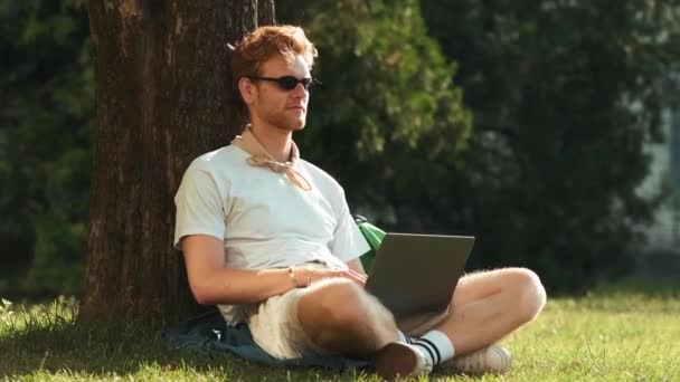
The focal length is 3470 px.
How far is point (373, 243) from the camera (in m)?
16.141
